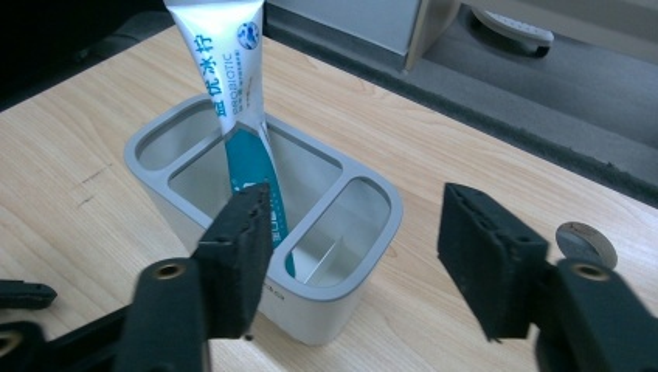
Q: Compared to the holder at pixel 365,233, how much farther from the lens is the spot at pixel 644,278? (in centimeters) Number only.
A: 7.3
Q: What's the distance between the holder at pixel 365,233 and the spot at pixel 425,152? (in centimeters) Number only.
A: 17.8
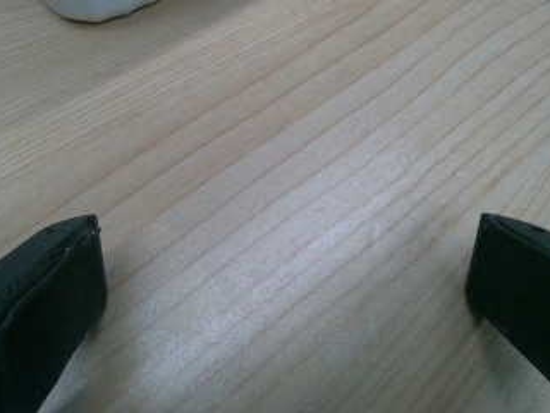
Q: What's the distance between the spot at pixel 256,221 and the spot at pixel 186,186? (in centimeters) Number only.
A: 2.4
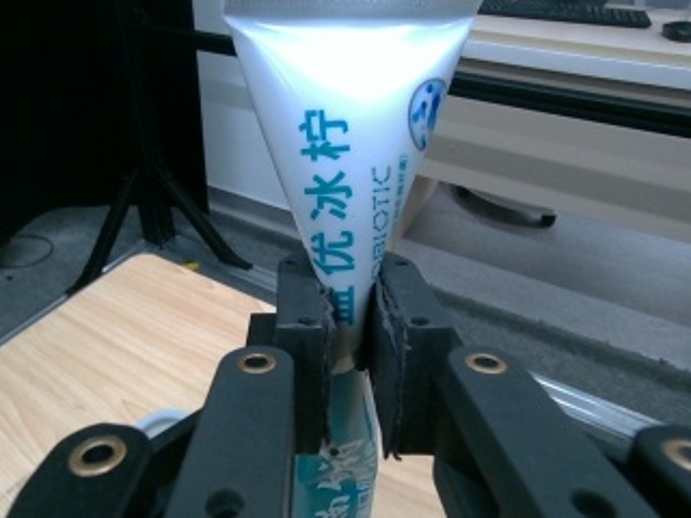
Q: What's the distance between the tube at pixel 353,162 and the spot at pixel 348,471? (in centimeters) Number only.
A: 7.0
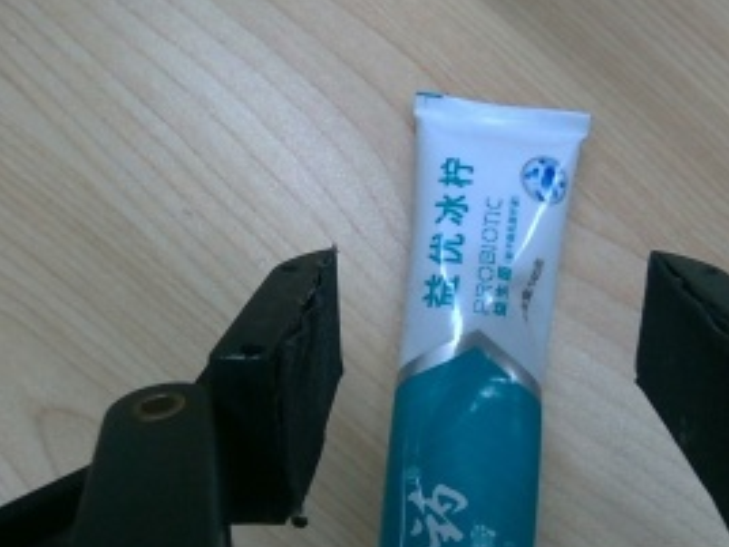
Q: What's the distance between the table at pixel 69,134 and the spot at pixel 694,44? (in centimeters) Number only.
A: 17.7
